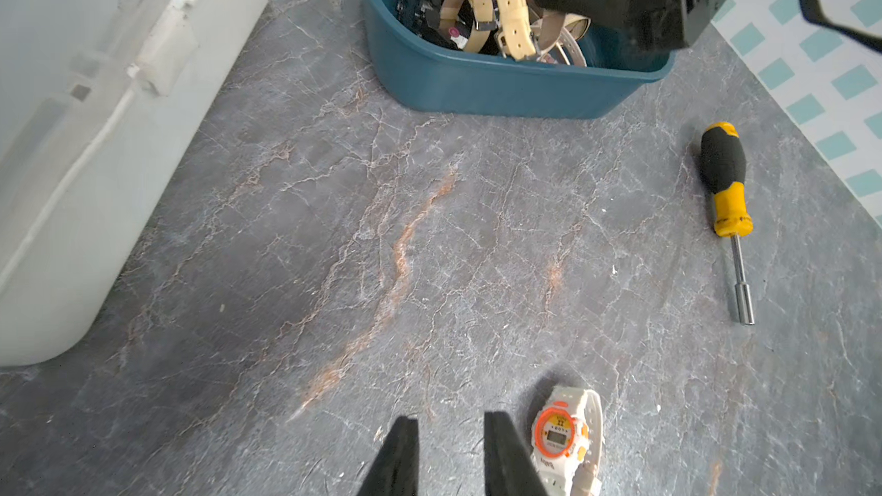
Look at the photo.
Would you need to slide right to line up with the white-and-orange watch at (562, 439)? Answer: yes
Say whether I should move up or down, in my camera's view, to point at the white-and-orange watch at (562, 439). Answer: In the picture, down.
Tell me how much farther the gripper must advance to line up with the white-and-orange watch at (562, 439). Roughly is fine. Answer: 6 centimetres ahead.
